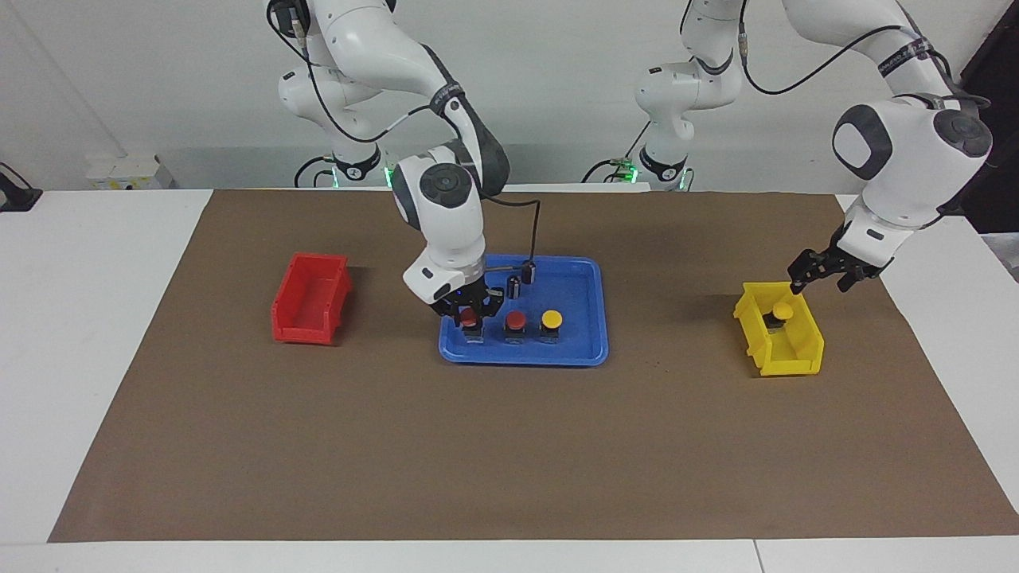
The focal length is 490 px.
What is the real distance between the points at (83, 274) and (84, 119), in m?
1.038
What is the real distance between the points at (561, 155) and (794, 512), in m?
1.479
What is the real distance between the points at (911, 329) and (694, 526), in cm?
66.6
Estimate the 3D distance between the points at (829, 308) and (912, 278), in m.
0.238
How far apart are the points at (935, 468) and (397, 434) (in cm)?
95.7
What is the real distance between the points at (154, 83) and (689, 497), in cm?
198.3
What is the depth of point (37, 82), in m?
1.624
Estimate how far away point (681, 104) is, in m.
1.140
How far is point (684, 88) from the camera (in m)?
1.112
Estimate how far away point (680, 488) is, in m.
0.835
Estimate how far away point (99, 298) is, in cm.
103.1
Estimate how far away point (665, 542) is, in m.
0.785
